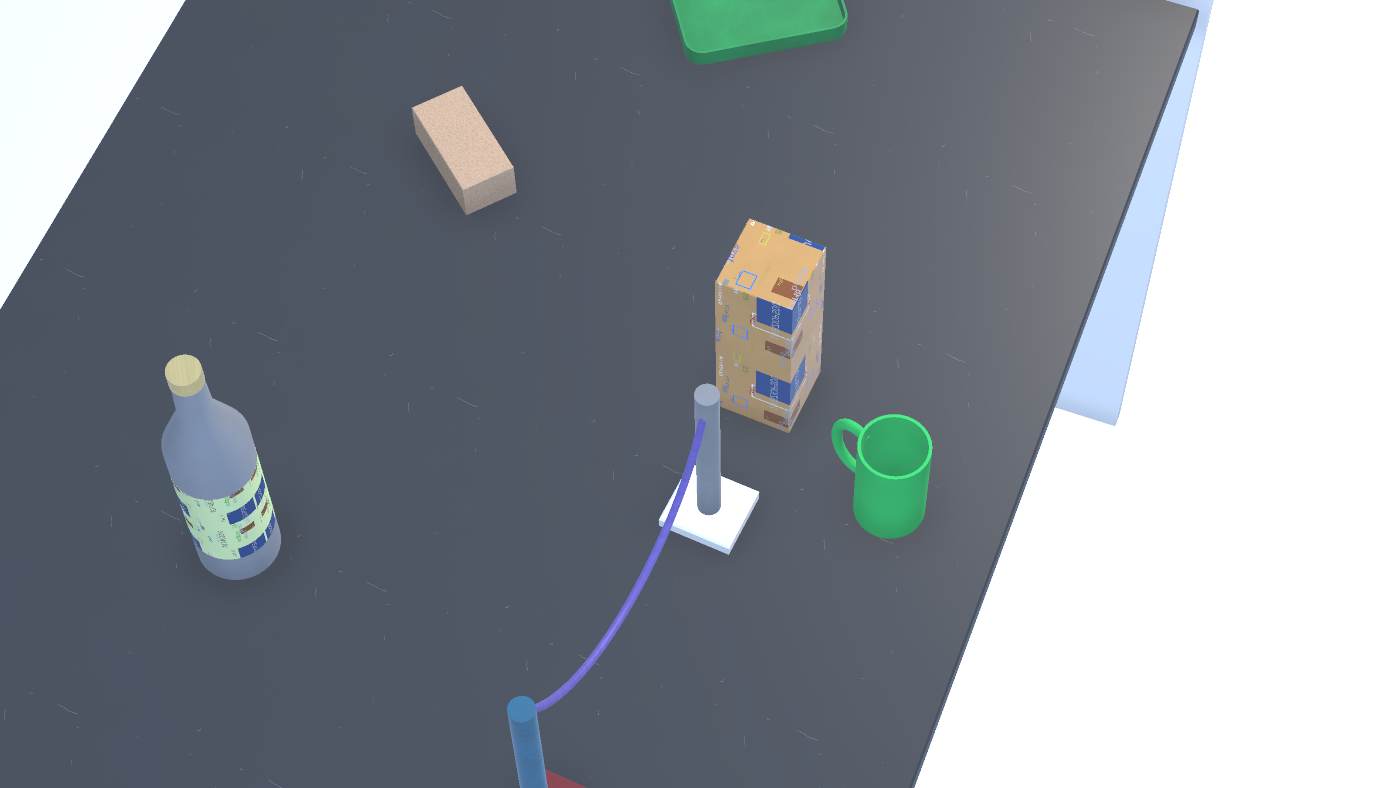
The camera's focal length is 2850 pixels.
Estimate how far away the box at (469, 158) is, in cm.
285.0
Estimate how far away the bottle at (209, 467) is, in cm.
237.0
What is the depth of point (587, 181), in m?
2.775
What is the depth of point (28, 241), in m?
3.752
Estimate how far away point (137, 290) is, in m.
2.717
